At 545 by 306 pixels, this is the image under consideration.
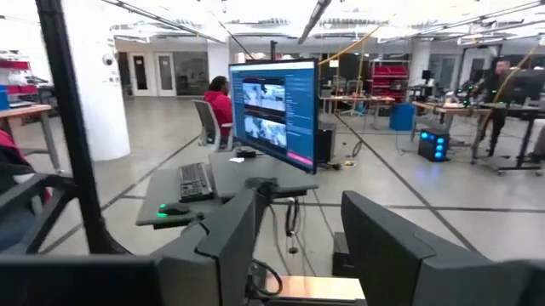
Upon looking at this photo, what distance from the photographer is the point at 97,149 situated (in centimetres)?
407.3

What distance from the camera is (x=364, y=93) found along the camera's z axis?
6209mm

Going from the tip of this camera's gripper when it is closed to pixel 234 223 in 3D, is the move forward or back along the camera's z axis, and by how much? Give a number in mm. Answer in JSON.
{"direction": "back", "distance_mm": 34}

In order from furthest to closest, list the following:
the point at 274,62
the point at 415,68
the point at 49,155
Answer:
the point at 415,68 → the point at 49,155 → the point at 274,62

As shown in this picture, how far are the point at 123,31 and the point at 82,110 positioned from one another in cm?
564.9

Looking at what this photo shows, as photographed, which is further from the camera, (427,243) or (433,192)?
(433,192)

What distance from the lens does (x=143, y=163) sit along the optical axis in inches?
164.41

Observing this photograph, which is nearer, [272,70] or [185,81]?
[272,70]

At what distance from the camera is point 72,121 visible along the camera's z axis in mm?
589

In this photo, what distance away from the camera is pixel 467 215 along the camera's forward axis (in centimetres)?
298.5

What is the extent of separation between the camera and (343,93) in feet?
20.44

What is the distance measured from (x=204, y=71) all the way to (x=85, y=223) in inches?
216.11

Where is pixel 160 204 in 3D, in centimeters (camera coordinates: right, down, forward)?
(-49.2, 22.6, 120.1)

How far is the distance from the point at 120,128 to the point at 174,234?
99.60 inches

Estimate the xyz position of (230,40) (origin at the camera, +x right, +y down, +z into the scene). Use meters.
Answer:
(-0.865, -2.312, 5.599)

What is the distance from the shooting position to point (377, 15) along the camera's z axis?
17.576 feet

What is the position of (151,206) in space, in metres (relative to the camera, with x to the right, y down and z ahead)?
(-0.529, 0.231, 1.190)

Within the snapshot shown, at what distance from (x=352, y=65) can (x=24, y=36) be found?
20.685 feet

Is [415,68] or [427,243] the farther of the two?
[415,68]

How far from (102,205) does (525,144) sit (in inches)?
224.06

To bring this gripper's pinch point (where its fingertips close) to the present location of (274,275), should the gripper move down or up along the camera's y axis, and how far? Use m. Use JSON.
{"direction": "down", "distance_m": 0.380}

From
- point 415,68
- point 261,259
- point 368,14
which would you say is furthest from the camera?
point 415,68

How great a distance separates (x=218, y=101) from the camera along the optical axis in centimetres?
341.0

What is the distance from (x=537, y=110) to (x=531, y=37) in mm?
2140

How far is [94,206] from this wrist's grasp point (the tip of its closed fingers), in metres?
0.71

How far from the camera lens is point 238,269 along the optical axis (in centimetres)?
7.7

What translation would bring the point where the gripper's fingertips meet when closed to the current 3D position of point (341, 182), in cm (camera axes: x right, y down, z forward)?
(93.6, 38.6, 369.1)
